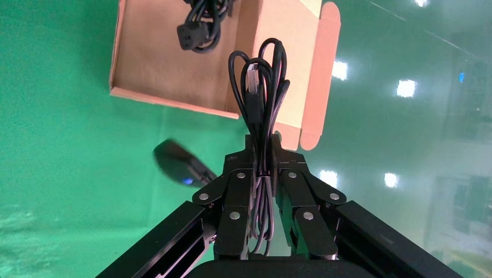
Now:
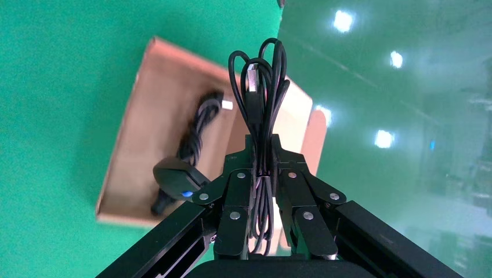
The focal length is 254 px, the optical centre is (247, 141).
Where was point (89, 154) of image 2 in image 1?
[96, 42]
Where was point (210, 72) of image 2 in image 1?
out of view
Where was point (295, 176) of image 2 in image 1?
on the gripper
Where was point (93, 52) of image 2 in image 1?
out of view
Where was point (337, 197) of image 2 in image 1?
on the gripper
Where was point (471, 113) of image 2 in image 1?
out of view
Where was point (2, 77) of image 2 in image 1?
out of view
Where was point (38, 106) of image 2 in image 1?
out of view
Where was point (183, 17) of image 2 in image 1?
out of view
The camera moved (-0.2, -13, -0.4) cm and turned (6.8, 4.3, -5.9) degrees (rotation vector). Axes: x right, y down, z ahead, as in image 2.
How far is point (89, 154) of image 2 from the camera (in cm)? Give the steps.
In image 1: (96, 42)
Lens distortion: small
Corrected for the turn = (96, 42) rotated by (-6.8, -4.3, 5.9) degrees = (86, 56)
Parallax in y = 56 − 154 = -98 px
Pixels from centre = 56 − 141 = -85 px
Depth = (focal length × move down − pixels from centre × move ahead) ÷ parallax = (254 × (-13) − (-85) × (-0.4)) ÷ (-98) = (-3302 − 34) ÷ (-98) = -3336 ÷ (-98) = 34.0 cm
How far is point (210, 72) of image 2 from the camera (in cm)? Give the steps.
In image 1: out of view, so can't triangulate
Estimated depth ≈ 39.5 cm
